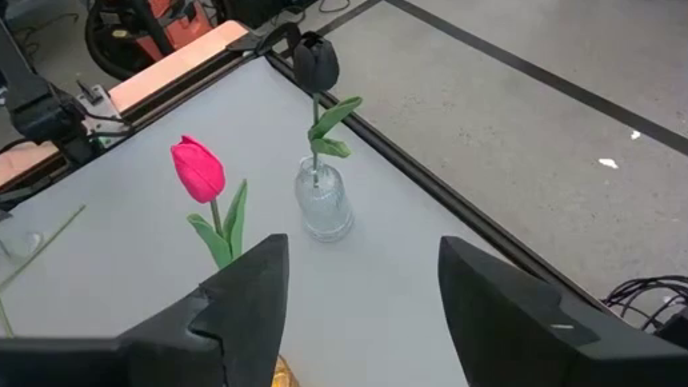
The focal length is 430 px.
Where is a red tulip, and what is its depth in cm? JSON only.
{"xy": [198, 166], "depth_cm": 27.9}
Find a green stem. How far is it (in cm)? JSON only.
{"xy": [215, 211], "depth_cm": 30.5}
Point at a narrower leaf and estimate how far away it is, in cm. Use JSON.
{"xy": [334, 115], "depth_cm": 37.5}
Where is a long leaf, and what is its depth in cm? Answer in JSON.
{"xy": [219, 247], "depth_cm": 30.5}
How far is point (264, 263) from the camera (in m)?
0.085
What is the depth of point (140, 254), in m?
0.611
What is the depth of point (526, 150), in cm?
163.0
